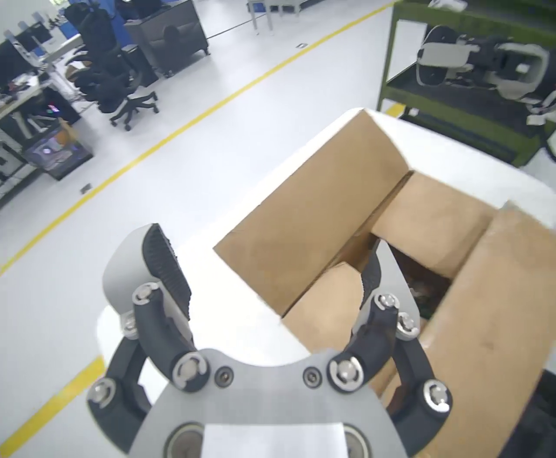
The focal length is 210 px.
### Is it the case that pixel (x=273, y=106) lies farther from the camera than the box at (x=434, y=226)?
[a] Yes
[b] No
a

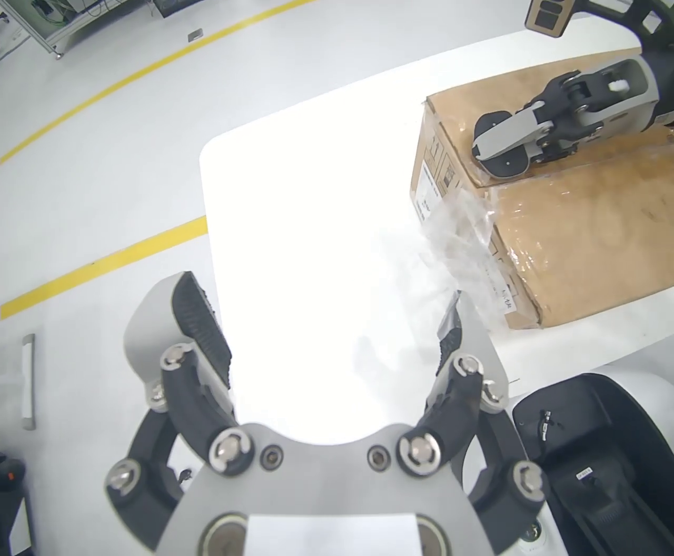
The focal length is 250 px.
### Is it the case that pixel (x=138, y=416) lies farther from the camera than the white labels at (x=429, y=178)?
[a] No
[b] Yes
b

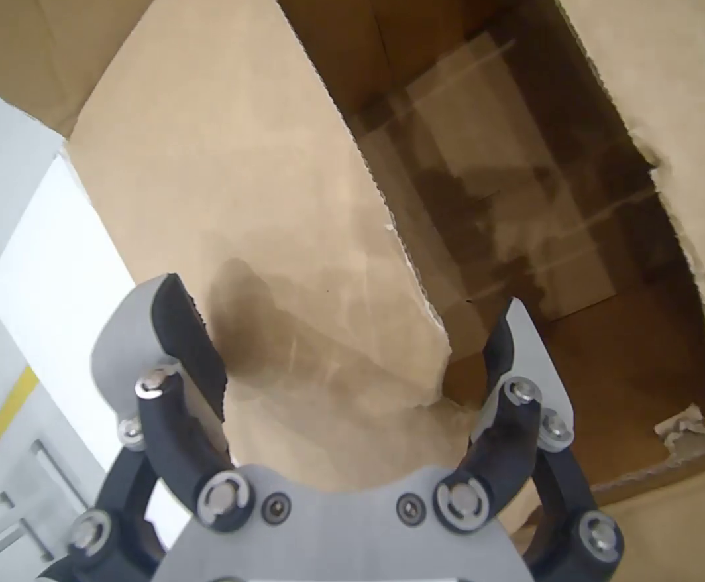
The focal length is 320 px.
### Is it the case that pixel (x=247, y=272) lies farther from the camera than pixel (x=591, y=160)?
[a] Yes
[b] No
b

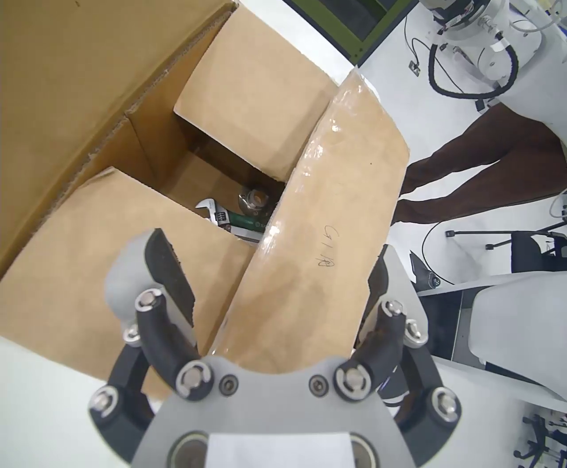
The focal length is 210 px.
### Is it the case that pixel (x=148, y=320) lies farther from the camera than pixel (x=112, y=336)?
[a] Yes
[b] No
b

